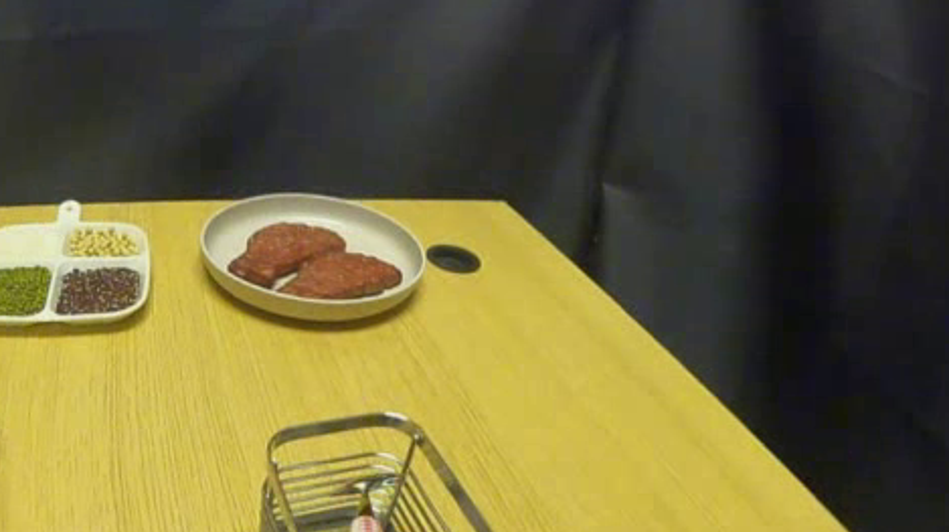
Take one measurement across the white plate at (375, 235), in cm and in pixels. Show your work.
True size ≈ 19.5 cm
Opposite edges: (203, 257), (423, 257)
Apparent size = 423 − 203 = 220 px
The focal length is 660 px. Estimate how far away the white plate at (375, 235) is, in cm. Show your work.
Distance = focal length × true size ÷ apparent size = 660 × 19.5 ÷ 220 = 58.5 cm
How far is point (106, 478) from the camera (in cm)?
34.3
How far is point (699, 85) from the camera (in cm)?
84.4
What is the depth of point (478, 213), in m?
0.765
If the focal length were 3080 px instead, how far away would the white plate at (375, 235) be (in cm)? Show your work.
Distance = focal length × true size ÷ apparent size = 3080 × 19.5 ÷ 220 = 273.0 cm
